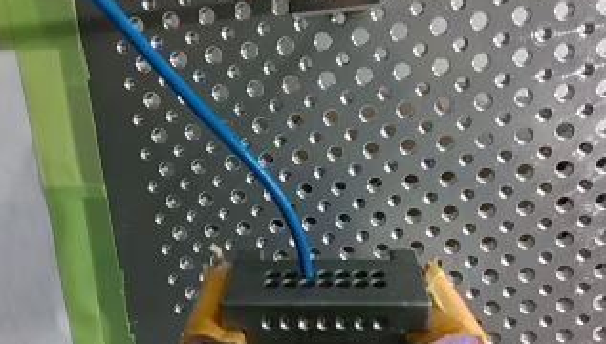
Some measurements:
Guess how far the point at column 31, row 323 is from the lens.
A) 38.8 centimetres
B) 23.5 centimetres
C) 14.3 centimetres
A
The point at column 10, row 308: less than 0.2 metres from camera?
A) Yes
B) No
B
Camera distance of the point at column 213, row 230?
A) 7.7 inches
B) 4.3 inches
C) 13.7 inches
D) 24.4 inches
C
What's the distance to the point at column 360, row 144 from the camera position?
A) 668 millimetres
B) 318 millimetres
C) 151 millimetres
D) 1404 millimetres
B
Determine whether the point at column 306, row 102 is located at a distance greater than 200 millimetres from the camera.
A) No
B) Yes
B
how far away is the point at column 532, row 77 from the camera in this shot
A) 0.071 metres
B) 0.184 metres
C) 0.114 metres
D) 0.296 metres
D
